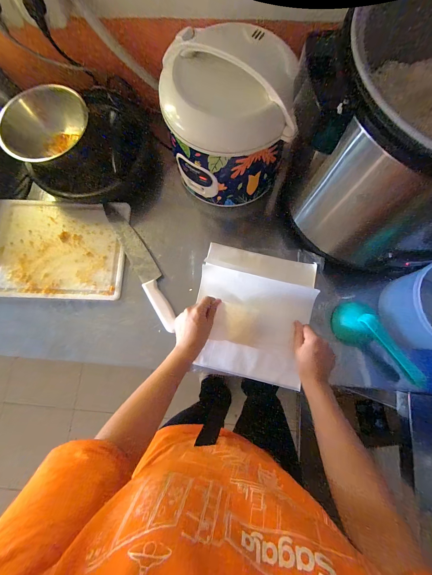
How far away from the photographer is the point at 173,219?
2.005 feet

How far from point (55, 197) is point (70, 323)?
30.7 cm

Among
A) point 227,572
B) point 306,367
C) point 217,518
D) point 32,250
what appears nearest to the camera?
point 227,572

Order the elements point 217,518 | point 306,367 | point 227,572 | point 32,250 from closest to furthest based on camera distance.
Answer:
point 227,572 < point 217,518 < point 306,367 < point 32,250

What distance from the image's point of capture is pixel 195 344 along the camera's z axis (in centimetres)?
45.3

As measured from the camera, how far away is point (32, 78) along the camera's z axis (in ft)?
1.626

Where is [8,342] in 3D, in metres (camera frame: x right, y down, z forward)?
(-0.502, 0.133, 0.573)

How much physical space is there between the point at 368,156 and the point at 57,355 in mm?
735

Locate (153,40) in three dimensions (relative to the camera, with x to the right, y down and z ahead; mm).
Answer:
(-132, -522, 500)

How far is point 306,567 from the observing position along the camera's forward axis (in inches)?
7.18

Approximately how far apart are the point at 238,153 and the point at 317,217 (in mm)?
240

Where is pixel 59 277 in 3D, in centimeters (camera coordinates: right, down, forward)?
(-36.1, -2.2, 54.5)

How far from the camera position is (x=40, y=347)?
566mm

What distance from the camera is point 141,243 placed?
1.853 ft

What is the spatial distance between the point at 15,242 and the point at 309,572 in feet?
2.427

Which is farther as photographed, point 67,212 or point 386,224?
point 67,212

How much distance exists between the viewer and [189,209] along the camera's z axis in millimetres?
624

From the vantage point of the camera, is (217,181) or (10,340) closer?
(217,181)

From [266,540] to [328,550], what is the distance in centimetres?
5.0

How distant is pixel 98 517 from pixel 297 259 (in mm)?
535

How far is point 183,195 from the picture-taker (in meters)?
0.634

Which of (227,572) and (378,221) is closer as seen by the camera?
(227,572)

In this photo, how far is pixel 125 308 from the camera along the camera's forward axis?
0.551 metres
